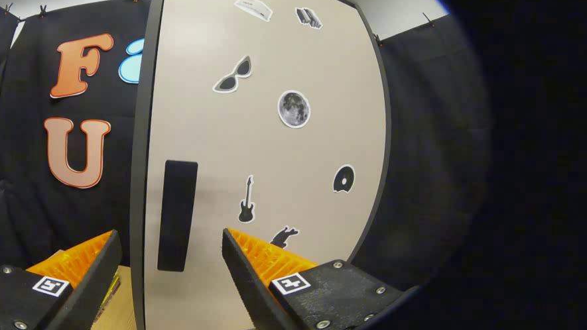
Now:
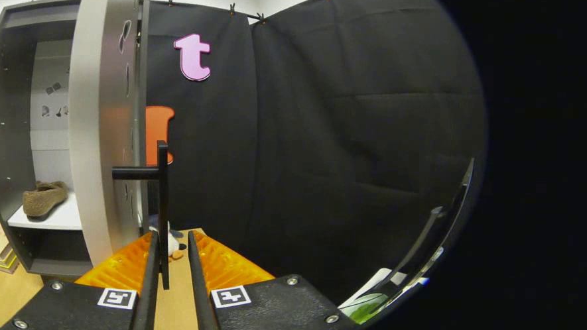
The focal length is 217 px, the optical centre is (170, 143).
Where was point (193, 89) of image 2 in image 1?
hidden
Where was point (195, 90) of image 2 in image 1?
hidden
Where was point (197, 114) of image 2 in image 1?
hidden
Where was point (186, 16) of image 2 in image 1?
hidden
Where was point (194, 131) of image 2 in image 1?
hidden
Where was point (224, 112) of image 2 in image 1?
hidden
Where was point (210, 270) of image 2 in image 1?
on the gripper
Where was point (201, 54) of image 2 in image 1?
hidden
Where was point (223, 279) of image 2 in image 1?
on the gripper
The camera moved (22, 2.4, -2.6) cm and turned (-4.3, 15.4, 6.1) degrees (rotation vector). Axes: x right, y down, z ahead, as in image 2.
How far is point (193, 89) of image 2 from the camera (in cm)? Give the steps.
Same point in image 1: hidden, so can't triangulate
Depth by eye ≈ 96.5 cm
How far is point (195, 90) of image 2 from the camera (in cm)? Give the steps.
Same point in image 1: hidden, so can't triangulate
Depth by eye ≈ 96.8 cm
